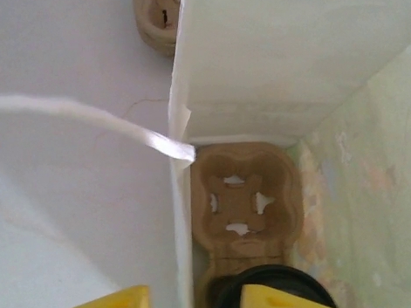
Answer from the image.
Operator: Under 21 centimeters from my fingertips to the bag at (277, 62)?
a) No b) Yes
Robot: b
